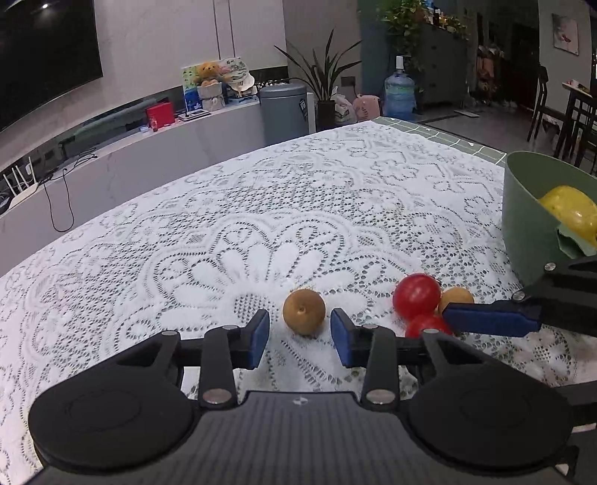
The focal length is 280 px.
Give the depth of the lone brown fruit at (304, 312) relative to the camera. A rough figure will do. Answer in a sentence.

The camera is separated from the lone brown fruit at (304, 312) by 159 millimetres.

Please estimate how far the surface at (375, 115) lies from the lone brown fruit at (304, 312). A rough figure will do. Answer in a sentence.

A string stretched from the surface at (375, 115) to the lone brown fruit at (304, 312) would measure 2119 millimetres.

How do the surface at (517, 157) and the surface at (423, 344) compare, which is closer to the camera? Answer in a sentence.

Of the two, the surface at (517, 157) and the surface at (423, 344), the one nearest the camera is the surface at (423, 344).

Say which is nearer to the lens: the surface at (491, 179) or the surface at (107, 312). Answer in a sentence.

Between the surface at (491, 179) and the surface at (107, 312), the lens is nearest to the surface at (107, 312).

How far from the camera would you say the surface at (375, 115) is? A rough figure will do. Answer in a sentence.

The surface at (375, 115) sits 1905 millimetres from the camera.

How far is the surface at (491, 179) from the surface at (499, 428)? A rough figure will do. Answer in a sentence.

The distance separating the surface at (491, 179) and the surface at (499, 428) is roughly 395 millimetres.

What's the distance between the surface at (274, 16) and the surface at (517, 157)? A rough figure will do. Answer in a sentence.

The vector from the surface at (274, 16) to the surface at (517, 157) has a length of 1887 millimetres.

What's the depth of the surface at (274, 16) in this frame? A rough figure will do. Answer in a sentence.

The surface at (274, 16) lies at roughly 1354 millimetres from the camera.

